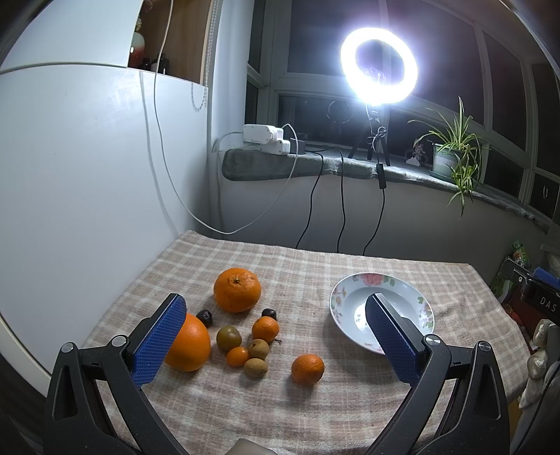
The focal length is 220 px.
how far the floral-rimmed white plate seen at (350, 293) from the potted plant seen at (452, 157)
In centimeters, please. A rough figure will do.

56 centimeters

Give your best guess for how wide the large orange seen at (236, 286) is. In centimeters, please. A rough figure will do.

7 centimeters

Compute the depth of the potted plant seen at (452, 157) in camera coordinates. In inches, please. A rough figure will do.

19 inches

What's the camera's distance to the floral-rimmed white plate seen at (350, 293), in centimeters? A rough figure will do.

33 centimeters

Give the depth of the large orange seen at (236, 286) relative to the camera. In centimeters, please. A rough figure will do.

30 centimeters

